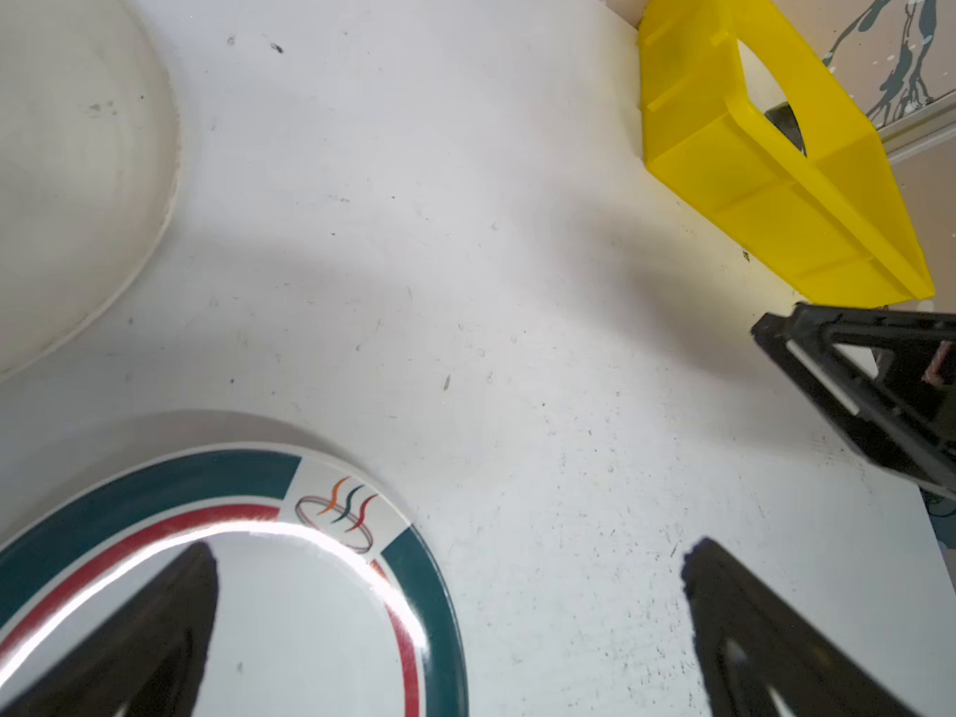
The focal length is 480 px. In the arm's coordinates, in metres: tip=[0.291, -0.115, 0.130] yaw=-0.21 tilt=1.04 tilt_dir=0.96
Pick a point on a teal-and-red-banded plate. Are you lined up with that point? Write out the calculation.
Teal-and-red-banded plate: at (336, 644)
Going straight down, the gripper lands at: (271, 555)
Offset right in the image ~ 0.030 m
Offset up in the image ~ -0.029 m
Image right, in the arm's axes = (cos(yaw), sin(yaw)) = (cos(-0.21), sin(-0.21)) = (0.978, -0.208)
Image up, in the arm's axes = (-sin(yaw), cos(yaw)) = (0.208, 0.978)
Move = offset right * image right + offset up * image up = 0.030 * (0.978, -0.208) + (-0.029) * (0.208, 0.978) = (0.023, -0.035) m
Target = tip + move = (0.291, -0.115) + (0.023, -0.035) = (0.314, -0.150) m
Length of the move = sqrt(0.023**2 + (-0.035)**2) = 0.042 m
Lined up (within 0.02 m)? 0.042 >= 0.02, so no
